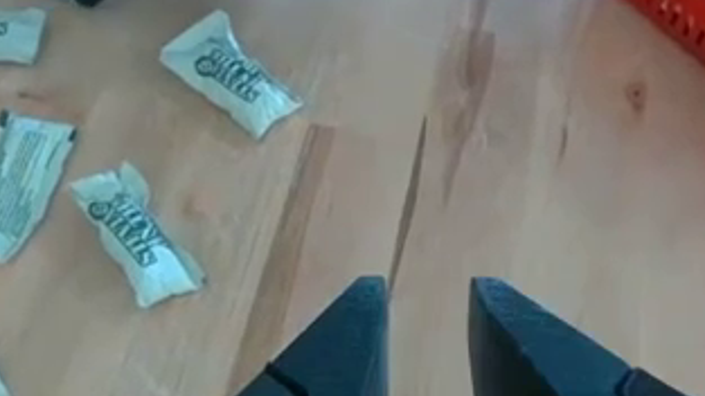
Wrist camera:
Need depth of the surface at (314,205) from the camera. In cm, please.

27.2

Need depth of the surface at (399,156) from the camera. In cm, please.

28.3

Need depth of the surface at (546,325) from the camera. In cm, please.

8.7

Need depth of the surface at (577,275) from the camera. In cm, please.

25.7

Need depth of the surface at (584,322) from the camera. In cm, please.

24.7

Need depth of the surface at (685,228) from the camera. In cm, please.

26.6

